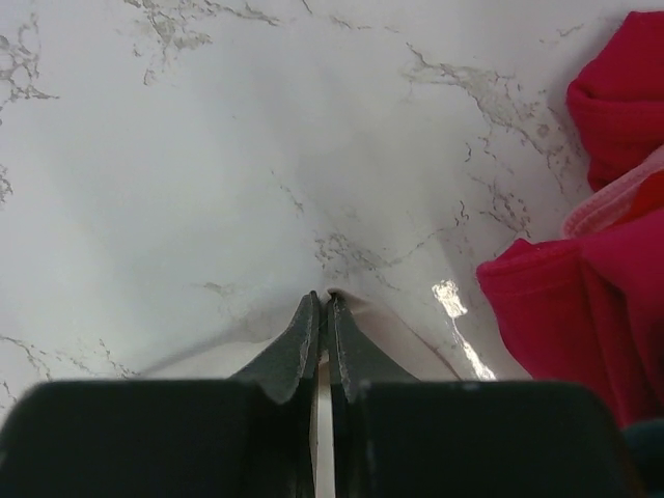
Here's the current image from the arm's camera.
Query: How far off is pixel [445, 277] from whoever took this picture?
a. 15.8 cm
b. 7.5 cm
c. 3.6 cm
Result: a. 15.8 cm
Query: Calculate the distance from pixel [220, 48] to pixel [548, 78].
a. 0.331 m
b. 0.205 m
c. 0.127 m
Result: c. 0.127 m
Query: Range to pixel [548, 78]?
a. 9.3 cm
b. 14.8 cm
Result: b. 14.8 cm
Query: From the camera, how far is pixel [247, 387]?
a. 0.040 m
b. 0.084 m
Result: a. 0.040 m
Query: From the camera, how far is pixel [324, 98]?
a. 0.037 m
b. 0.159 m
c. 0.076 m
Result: b. 0.159 m
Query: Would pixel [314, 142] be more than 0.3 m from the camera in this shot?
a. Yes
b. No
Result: b. No
